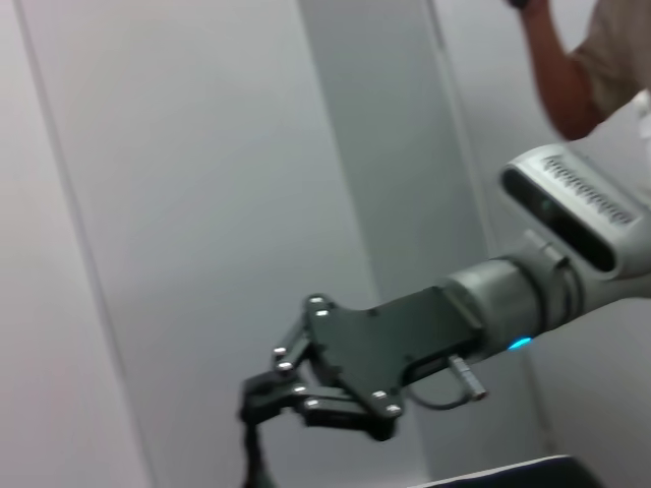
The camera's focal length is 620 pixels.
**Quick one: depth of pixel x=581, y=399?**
It's roughly 124.7 centimeters from the lens.

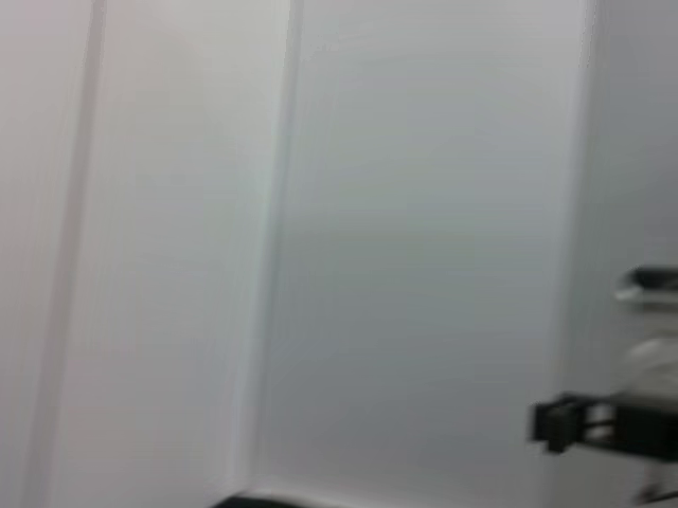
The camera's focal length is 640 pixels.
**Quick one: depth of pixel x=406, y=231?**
It's roughly 81.1 centimeters from the lens.

